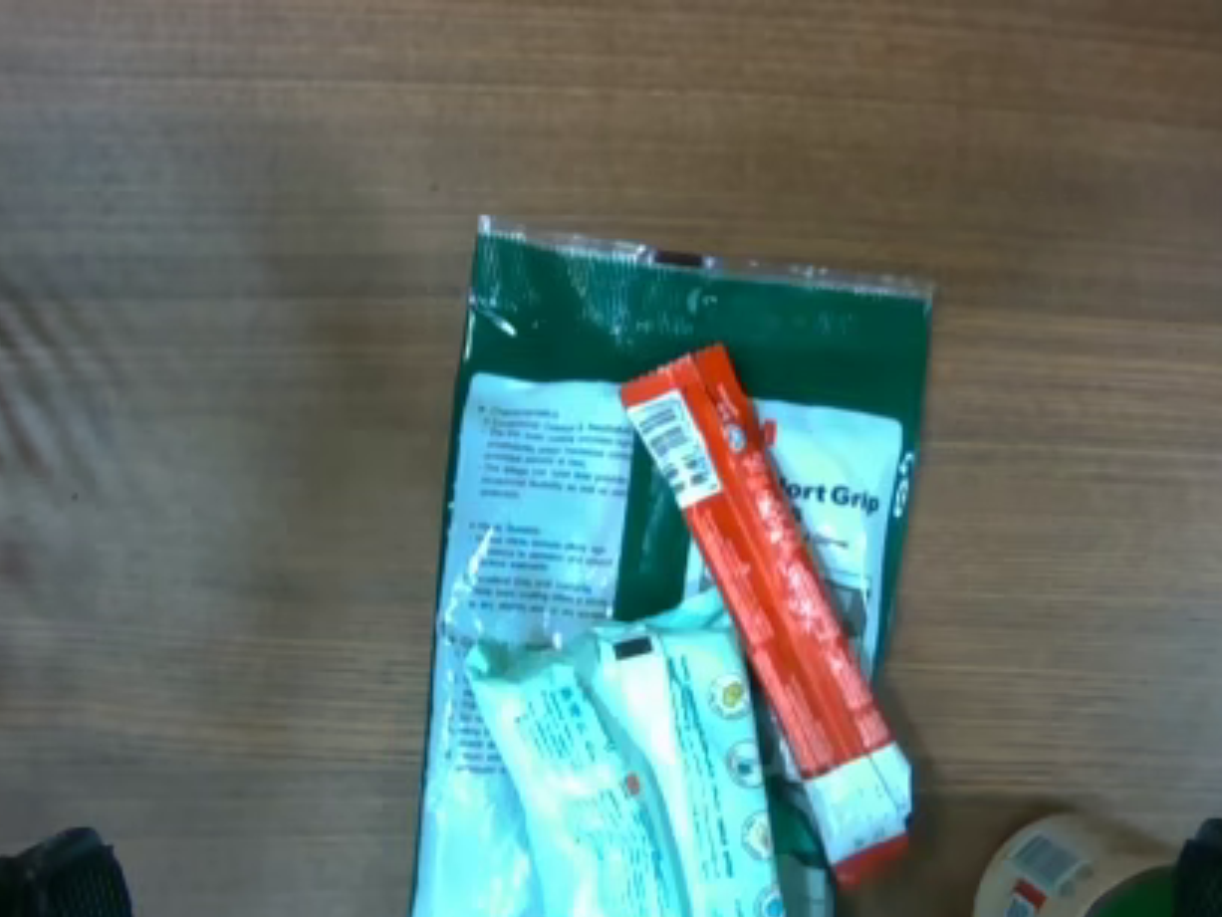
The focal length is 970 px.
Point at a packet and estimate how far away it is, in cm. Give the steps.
Position in the image: (619, 721)
Endpoints: (534, 852), (766, 805)
Span in the image = √((766 - 534)² + (852 - 805)²) = 237 px
Actual span ≈ 6.2 cm
Depth = focal length · actual span / span in the image = 970 · 6.2 / 237 = 25.4 cm
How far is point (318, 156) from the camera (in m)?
0.295
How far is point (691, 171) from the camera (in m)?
0.303
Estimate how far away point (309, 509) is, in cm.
29.0
